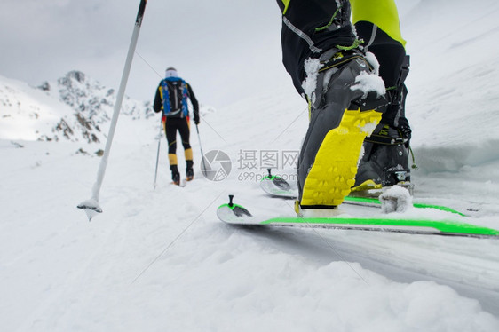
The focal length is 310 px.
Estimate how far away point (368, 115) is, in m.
1.690
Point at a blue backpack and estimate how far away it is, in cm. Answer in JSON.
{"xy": [174, 97], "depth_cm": 450.4}
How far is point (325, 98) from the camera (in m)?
1.744
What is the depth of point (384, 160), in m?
2.210
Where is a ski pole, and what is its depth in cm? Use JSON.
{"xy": [159, 144], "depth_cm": 490.5}
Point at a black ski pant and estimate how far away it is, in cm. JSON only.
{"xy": [172, 138], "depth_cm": 451.4}
